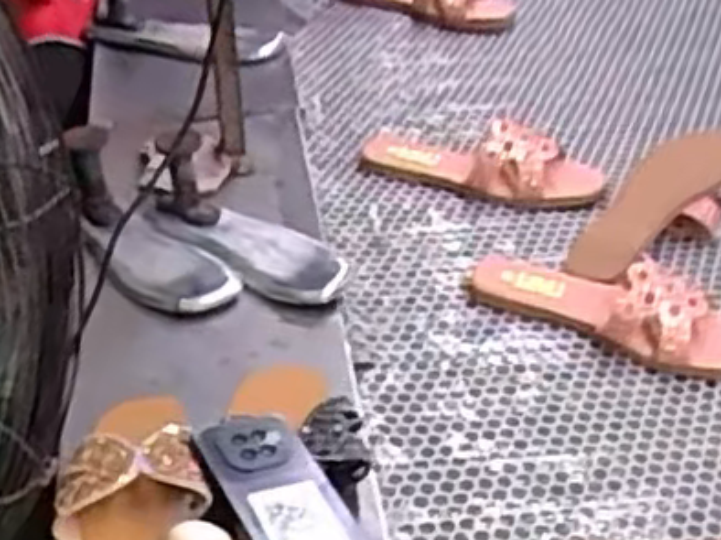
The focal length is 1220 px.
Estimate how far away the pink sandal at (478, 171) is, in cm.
127.8
